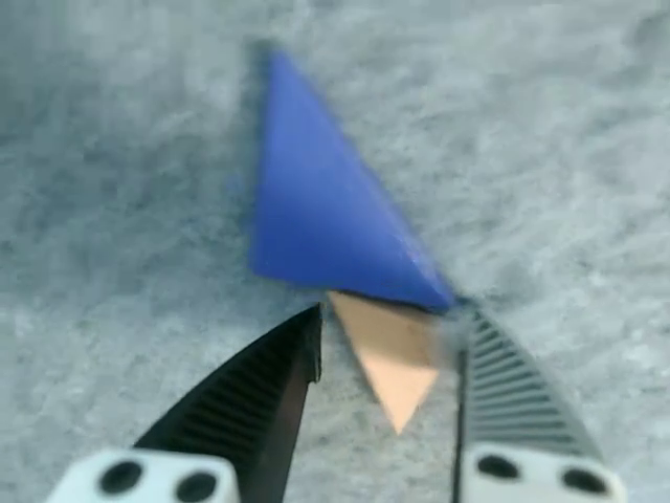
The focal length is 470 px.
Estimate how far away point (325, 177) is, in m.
0.101
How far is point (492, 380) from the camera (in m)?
0.096
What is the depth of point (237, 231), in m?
0.110
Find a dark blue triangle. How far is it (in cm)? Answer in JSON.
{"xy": [319, 210], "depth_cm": 10.3}
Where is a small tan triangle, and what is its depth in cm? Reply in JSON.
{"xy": [393, 350], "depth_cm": 12.0}
